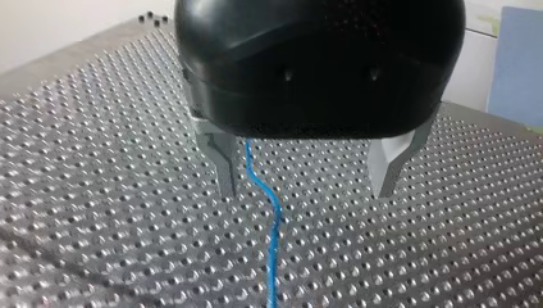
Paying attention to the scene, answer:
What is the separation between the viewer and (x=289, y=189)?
0.403m

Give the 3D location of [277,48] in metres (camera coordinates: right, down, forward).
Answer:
(0.000, -0.022, 0.077)

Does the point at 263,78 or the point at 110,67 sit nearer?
the point at 263,78

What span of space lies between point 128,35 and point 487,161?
573 mm

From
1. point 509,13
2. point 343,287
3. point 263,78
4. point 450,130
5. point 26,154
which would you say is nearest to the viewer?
point 263,78

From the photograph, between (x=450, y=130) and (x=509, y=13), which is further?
(x=509, y=13)

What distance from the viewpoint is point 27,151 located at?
1.219 ft

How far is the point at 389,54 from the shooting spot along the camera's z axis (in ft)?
0.258

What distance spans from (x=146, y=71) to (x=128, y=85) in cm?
5.1

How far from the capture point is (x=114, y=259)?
296 millimetres

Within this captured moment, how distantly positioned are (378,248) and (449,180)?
0.556ft

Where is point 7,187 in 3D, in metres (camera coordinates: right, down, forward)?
(-0.228, 0.021, 0.334)

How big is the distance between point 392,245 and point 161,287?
0.210 metres

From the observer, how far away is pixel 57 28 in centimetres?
134.2

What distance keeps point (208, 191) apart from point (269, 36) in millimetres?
312

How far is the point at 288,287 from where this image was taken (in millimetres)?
306

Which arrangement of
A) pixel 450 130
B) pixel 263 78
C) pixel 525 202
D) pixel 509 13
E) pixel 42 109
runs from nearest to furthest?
1. pixel 263 78
2. pixel 42 109
3. pixel 525 202
4. pixel 450 130
5. pixel 509 13

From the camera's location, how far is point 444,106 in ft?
2.152

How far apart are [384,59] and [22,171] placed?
0.369 metres

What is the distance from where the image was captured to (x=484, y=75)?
1033mm

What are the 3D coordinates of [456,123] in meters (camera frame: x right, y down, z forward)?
(0.285, -0.061, 0.613)

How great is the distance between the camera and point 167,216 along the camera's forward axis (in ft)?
1.121

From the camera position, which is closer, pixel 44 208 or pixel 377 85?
pixel 377 85
